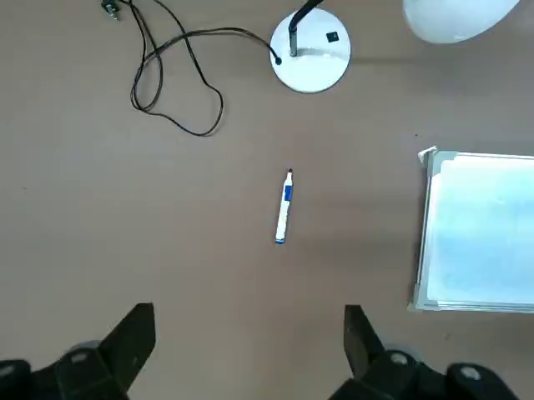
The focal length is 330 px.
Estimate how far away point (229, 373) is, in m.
0.63
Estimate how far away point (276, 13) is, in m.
0.56
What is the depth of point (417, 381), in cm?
8.8
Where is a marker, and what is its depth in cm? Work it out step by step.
Position in the image: (284, 208)
Edge pixels: (279, 244), (290, 169)
Size in pixels = sqrt((290 - 279)^2 + (244 - 169)^2) = 76 px
Actual size ≈ 13.8 cm
Distance from the camera = focal length * actual size / size in pixels = 330 * 13.8 / 76 = 59.9 cm
